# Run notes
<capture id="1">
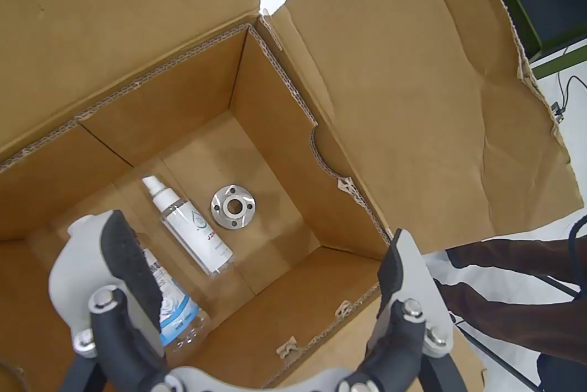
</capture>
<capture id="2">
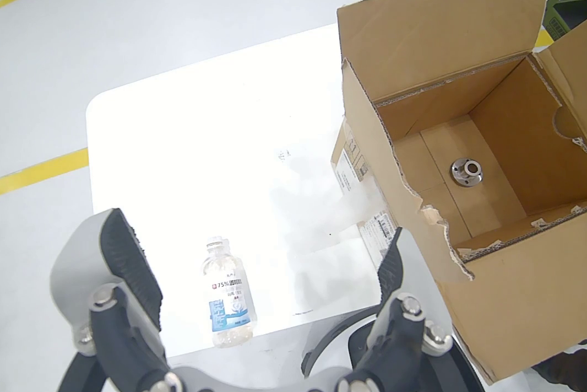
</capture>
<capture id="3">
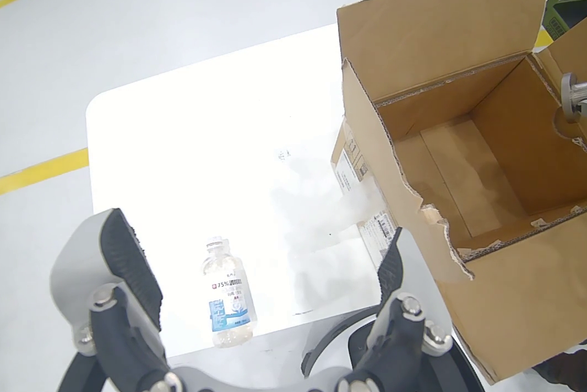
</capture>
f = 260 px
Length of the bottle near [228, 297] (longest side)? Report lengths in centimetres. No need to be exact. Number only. 18
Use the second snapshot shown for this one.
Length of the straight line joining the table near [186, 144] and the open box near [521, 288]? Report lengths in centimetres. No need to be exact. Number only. 52
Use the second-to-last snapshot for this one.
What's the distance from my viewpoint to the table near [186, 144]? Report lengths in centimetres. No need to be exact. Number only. 50
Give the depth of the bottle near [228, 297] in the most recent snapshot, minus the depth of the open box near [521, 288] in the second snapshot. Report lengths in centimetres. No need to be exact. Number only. 17
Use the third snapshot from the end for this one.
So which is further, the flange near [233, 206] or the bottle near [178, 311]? flange
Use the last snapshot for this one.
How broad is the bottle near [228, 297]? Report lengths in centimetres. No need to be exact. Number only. 8
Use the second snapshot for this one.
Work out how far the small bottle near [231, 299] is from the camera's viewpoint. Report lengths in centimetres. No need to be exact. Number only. 42
